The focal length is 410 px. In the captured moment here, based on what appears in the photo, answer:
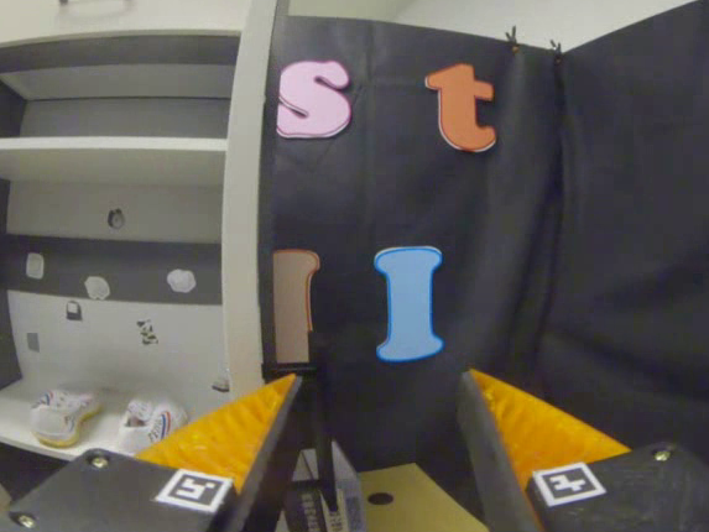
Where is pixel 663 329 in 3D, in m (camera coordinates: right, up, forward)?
(0.602, -0.171, 0.601)

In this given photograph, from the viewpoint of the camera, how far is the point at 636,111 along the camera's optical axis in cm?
63.0

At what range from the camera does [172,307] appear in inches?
25.35

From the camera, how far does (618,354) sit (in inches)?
27.65

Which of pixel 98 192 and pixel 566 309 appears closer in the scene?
pixel 98 192

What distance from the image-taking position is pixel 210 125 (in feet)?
2.071

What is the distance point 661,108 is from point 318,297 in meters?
0.903

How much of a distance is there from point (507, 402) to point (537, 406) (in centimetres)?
1.1

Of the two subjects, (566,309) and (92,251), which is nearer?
(92,251)

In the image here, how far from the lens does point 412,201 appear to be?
0.886 m

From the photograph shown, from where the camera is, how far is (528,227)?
85.5 cm

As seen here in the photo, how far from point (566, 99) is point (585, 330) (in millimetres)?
649

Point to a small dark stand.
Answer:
(322,500)

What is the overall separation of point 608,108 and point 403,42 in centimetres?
55.9

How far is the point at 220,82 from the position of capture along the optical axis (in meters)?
0.545

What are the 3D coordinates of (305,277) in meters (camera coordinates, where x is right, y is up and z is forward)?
(-0.112, -0.032, 0.893)

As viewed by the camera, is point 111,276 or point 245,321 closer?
point 245,321

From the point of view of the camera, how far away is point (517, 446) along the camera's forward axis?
9.7 cm
